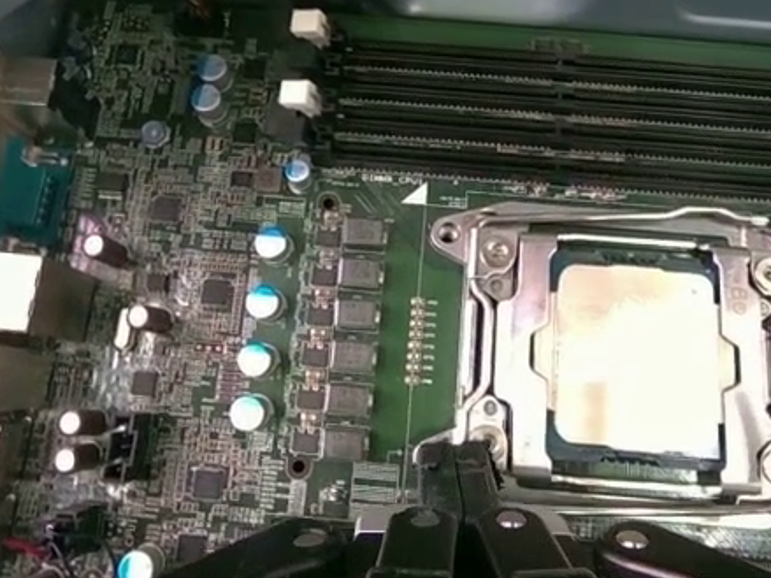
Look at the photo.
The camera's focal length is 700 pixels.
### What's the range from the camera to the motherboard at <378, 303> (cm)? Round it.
It's 18cm away.

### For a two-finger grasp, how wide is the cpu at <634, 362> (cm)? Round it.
4cm

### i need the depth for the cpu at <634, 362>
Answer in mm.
That's 166mm.

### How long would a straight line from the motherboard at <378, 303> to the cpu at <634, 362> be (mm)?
I get 64mm.

